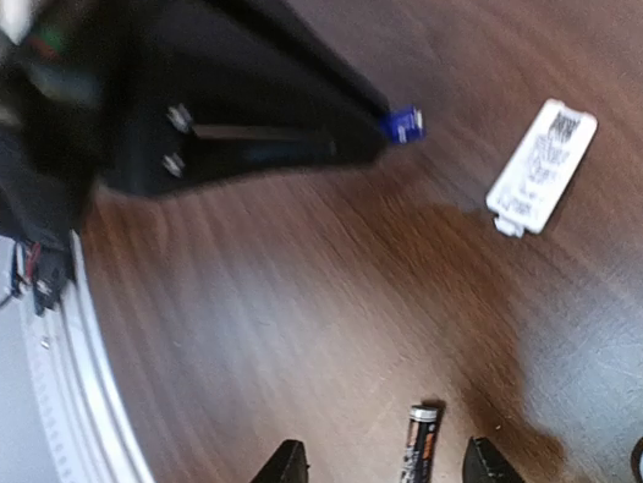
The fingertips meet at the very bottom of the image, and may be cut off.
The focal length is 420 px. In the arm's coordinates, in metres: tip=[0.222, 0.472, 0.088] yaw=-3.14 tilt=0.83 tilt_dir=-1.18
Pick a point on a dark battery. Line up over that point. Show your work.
Dark battery: at (423, 427)
Spot straight below the gripper: (447, 431)
Gap right in the image ≈ -0.007 m
Gap up in the image ≈ 0.003 m
Image right, in the arm's axes = (cos(yaw), sin(yaw)) = (cos(-3.14), sin(-3.14)) = (-1.000, -0.002)
Image up, in the arm's axes = (-sin(yaw), cos(yaw)) = (0.002, -1.000)
Move = gap right * image right + gap up * image up = -0.007 * (-1.000, -0.002) + 0.003 * (0.002, -1.000) = (0.007, -0.003) m
New position = tip + move = (0.222, 0.472) + (0.007, -0.003) = (0.229, 0.469) m
Distance to move = sqrt(0.007^2 + (-0.003)^2) = 0.008 m
Already lined up (within 0.02 m)? 0.008 < 0.02, so yes
